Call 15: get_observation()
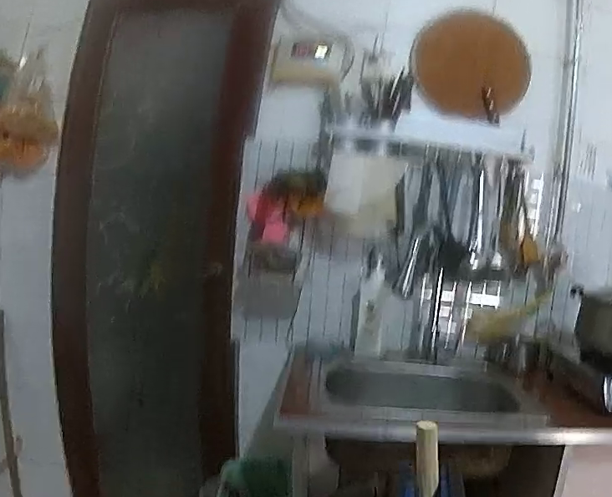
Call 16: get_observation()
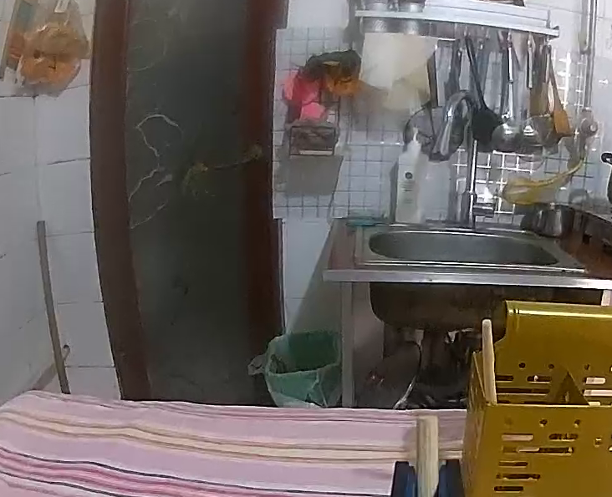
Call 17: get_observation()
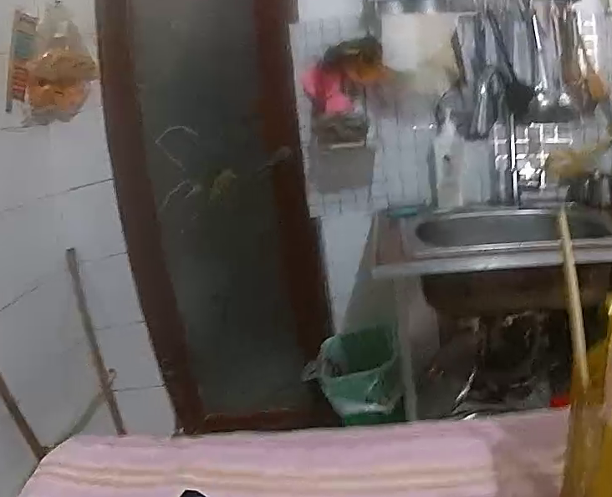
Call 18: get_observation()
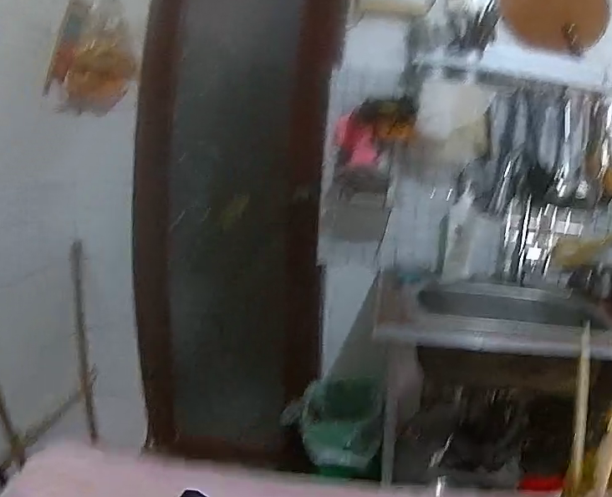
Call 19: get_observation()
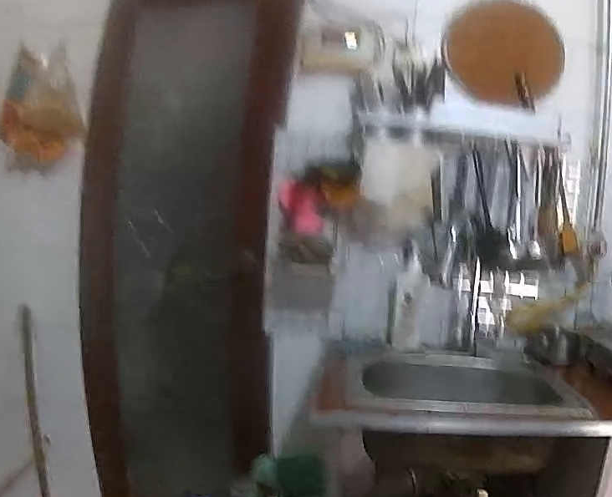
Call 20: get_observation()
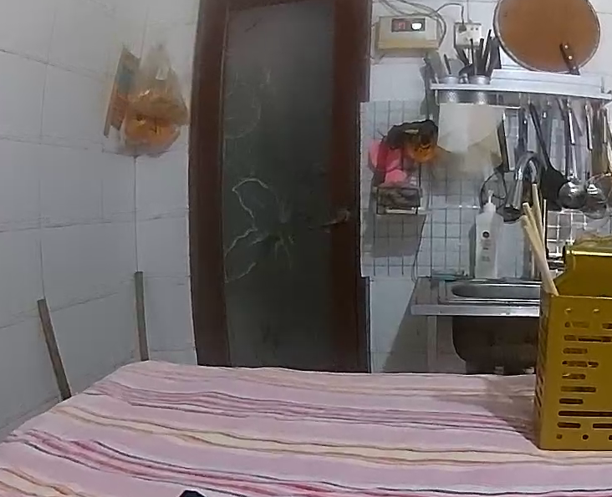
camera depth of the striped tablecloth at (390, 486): 0.3 m
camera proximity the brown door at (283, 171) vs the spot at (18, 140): the spot at (18, 140)
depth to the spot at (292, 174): 1.8 m
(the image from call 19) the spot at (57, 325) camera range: 1.6 m
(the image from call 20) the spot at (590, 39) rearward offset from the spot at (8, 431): 0.3 m
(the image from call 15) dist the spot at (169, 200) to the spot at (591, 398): 1.3 m
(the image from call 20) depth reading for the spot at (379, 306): 1.7 m
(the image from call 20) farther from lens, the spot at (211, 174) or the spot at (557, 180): the spot at (211, 174)
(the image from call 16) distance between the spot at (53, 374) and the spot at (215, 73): 1.2 m
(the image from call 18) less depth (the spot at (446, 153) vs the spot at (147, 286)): the spot at (446, 153)
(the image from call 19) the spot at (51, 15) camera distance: 1.5 m
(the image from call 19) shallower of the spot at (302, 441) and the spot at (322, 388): the spot at (322, 388)
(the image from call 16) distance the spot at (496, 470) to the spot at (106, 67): 1.7 m
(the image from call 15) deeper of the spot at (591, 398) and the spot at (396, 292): the spot at (396, 292)
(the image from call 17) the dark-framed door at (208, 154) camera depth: 1.6 m
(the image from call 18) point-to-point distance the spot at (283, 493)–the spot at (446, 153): 1.1 m
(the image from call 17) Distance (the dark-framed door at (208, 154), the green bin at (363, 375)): 0.8 m
